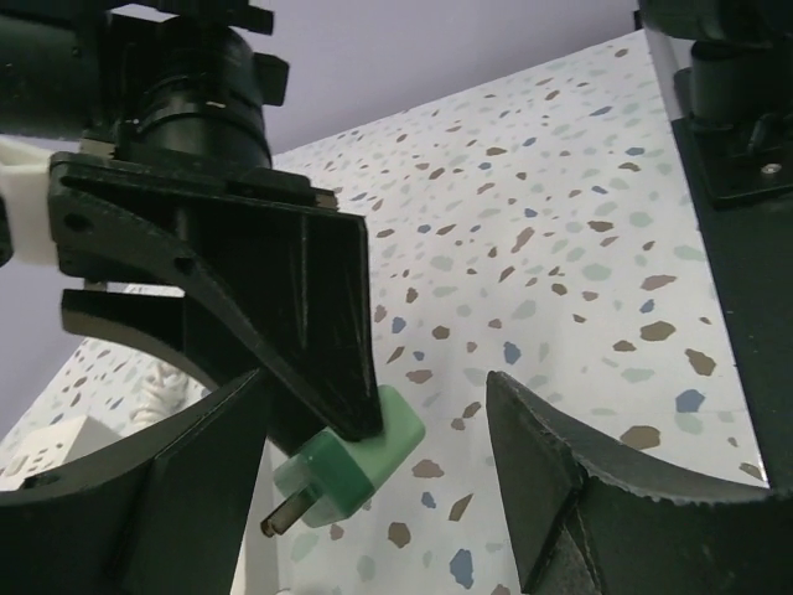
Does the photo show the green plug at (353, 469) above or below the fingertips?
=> Below.
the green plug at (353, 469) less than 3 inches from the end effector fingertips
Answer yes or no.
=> Yes.
